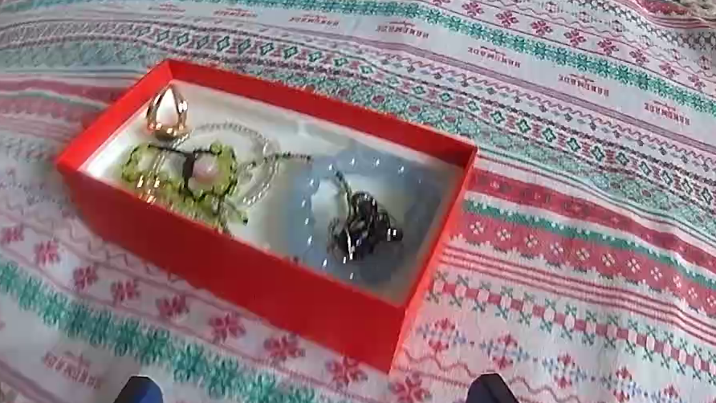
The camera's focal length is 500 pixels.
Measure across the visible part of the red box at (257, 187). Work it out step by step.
Actual size ~ 10.7 cm
Opposite edges: (213, 292), (299, 90)
Size in pixels = sqrt((299 - 213)**2 + (292 - 90)**2) = 220 px
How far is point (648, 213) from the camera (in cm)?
24.2
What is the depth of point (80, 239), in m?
0.253
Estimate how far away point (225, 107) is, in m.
0.252
